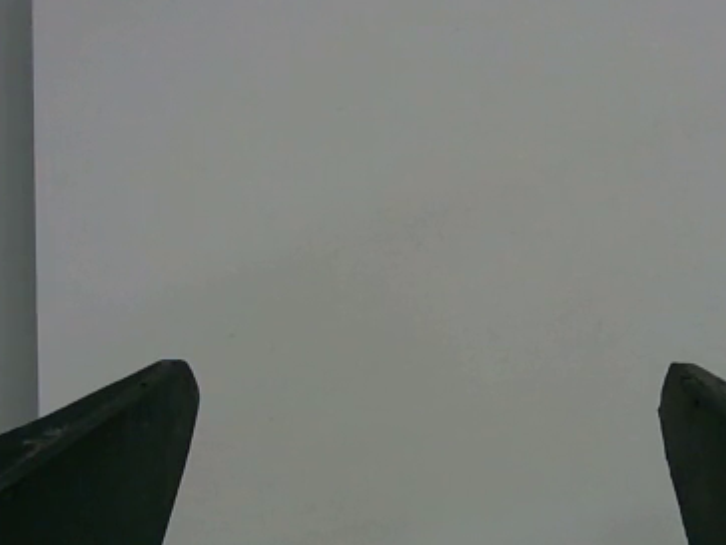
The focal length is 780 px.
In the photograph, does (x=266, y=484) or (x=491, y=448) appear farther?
(x=266, y=484)

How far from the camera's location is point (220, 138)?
17.30 inches

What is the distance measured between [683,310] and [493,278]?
3.22 inches

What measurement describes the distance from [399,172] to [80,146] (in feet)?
0.719

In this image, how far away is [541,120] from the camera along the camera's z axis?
1.151 feet

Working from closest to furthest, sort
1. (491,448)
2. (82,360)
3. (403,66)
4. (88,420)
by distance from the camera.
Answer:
(88,420), (491,448), (403,66), (82,360)

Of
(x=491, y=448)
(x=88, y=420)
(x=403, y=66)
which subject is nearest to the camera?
(x=88, y=420)

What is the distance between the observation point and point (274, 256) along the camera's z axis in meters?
0.398

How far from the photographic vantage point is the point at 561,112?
13.67 inches

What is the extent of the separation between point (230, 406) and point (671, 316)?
210 millimetres

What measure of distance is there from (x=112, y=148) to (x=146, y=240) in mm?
71

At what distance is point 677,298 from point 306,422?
173mm

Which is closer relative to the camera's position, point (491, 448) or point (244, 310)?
point (491, 448)

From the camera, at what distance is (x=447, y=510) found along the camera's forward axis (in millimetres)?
317

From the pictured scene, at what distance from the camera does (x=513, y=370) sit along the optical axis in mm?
321

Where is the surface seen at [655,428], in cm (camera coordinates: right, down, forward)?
(11.2, 6.0, 28.8)

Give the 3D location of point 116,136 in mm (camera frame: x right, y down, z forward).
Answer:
(-143, -79, 478)

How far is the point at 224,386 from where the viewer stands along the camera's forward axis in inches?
15.28

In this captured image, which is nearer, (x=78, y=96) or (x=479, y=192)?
(x=479, y=192)

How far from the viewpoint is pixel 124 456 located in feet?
0.405

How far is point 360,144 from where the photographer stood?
394 mm

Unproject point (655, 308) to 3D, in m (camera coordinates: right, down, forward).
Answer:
(0.117, 0.014, 0.301)

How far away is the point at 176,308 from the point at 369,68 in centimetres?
15.9
